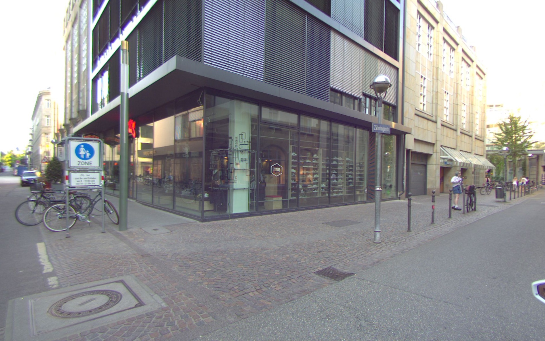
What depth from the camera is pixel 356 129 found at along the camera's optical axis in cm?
1446

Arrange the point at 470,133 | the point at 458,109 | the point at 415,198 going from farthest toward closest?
the point at 470,133 → the point at 458,109 → the point at 415,198

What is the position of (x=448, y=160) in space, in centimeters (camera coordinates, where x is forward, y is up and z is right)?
(2474, 101, 1537)

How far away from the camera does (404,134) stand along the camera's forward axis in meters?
17.8

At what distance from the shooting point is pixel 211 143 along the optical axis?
21.8m

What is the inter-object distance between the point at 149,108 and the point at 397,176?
14.0 m

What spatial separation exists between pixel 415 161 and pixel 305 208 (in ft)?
46.6

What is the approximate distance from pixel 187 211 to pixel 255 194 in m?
2.29

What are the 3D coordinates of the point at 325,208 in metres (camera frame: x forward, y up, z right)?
(11.29, -1.38, 2.06)

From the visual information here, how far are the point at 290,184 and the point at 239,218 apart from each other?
10.2ft

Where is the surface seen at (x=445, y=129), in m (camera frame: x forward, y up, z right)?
(23.48, 3.45, 14.32)

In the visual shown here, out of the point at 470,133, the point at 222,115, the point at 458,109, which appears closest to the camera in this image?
the point at 222,115

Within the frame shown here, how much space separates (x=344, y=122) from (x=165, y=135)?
1173 inches

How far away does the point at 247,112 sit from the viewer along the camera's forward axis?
9.74 metres

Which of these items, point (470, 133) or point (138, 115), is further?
point (470, 133)

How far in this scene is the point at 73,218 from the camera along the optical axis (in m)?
7.10

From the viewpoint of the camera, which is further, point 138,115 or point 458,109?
point 458,109

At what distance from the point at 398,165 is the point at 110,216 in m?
15.3

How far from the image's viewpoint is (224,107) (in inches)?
384

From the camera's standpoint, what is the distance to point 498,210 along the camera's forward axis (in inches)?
480

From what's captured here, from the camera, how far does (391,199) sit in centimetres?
1547

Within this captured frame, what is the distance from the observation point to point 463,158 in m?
23.9

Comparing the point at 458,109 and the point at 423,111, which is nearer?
the point at 423,111
